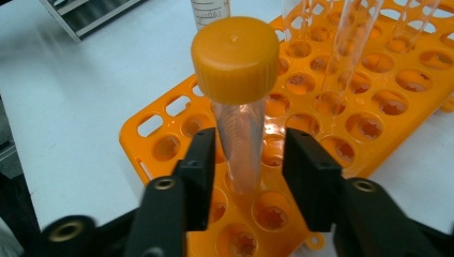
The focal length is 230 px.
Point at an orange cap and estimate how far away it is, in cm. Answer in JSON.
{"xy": [236, 44], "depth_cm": 4.6}
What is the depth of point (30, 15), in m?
0.370
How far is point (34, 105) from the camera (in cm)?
25.7
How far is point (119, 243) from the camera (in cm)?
6.1
